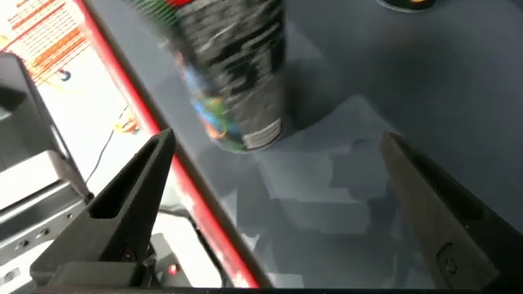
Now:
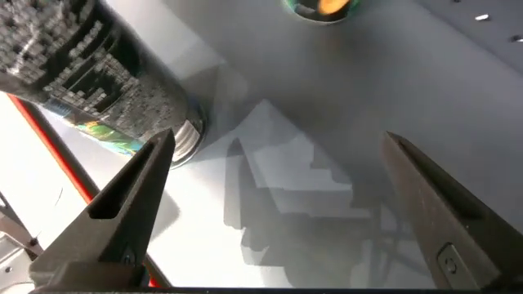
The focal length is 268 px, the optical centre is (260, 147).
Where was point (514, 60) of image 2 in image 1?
out of view
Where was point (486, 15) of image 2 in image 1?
out of view
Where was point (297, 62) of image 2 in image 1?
[389, 62]
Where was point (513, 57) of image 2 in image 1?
out of view
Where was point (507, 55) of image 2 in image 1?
out of view
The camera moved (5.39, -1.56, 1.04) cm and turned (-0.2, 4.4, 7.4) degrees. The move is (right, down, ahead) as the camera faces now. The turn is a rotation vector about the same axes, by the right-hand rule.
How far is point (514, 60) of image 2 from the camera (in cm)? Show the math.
Same point in image 1: out of view, so can't triangulate
Depth ≈ 21.9 cm
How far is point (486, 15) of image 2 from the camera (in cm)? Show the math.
Same point in image 1: out of view, so can't triangulate
Depth ≈ 21.4 cm
